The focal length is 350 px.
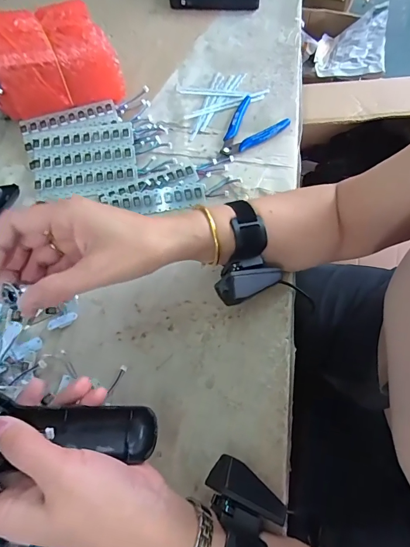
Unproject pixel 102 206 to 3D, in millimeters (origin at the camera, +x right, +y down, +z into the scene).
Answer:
(-80, -55, 300)

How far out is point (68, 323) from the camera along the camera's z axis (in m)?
0.406

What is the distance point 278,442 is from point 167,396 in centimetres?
11.9

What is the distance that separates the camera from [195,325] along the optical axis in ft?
1.305

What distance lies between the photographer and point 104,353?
39.3cm

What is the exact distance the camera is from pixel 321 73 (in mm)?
1135

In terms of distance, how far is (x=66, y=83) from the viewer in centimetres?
48.7

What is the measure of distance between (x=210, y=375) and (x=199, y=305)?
0.079 metres

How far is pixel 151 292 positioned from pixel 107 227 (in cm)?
14.1

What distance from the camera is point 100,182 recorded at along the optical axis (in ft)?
1.571

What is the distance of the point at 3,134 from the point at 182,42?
30.9 cm

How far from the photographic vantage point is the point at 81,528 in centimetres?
23.0

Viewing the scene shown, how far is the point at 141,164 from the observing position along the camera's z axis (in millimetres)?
487

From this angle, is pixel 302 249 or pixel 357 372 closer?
pixel 302 249

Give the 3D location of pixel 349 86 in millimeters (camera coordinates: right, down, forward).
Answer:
(361, -461, 820)

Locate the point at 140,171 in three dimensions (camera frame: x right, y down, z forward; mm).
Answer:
(-81, -135, 482)

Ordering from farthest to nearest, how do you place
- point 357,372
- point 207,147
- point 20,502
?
point 207,147
point 357,372
point 20,502

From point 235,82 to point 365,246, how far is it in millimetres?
339

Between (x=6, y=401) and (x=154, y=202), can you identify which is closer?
(x=6, y=401)

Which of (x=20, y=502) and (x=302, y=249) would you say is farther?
(x=302, y=249)

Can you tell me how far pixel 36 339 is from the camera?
0.403 metres

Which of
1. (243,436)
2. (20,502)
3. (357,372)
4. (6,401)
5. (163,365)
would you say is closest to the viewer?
(20,502)

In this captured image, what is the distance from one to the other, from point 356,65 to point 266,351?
44.44 inches
